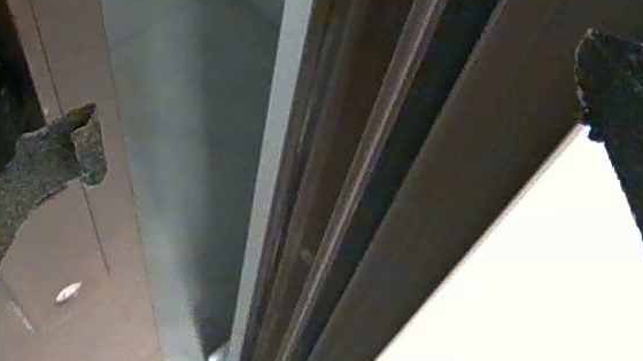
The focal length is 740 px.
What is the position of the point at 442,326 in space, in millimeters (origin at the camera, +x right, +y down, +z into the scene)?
(75, 90, 492)

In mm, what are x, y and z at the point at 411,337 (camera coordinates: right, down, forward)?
(60, 105, 532)

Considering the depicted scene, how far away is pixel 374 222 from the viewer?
1.395ft

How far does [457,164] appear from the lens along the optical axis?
33.6cm

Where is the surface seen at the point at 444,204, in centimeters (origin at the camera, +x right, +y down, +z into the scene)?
(5.8, 1.0, 36.7)

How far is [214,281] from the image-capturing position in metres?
1.23

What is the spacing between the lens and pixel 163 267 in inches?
47.92

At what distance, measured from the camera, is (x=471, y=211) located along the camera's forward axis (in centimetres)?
36.3

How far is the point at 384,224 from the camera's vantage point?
16.45 inches

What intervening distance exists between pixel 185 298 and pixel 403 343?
0.72 m

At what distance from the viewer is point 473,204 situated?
356mm

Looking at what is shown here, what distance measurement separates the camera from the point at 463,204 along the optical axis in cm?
36.0

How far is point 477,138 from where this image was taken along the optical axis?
12.34 inches
